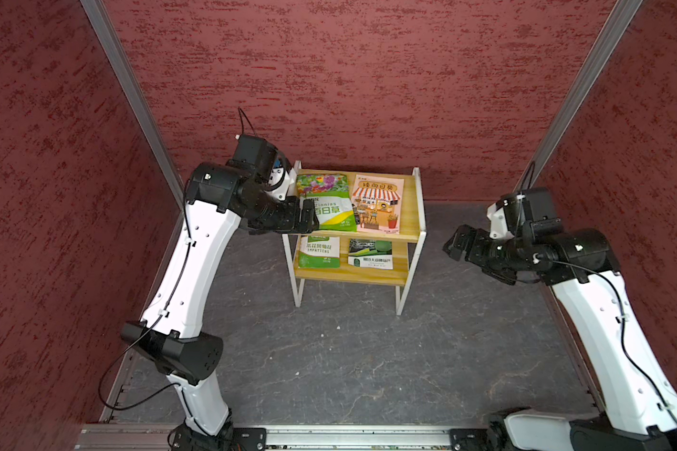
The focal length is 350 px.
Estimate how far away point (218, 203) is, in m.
0.469
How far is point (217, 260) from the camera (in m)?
0.492
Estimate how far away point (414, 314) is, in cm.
96.6
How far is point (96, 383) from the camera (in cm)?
81.8
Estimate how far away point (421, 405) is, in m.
0.816
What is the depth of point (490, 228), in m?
0.632
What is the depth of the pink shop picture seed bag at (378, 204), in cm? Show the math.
Physical span ≈ 10.2 cm
Edges: (355, 203), (402, 205)
Span in pixels = √((402 − 355)² + (205 − 203)²) = 47 px
Depth = focal length × physical span / span in pixels = 350 × 10.2 / 47 = 76.0 cm
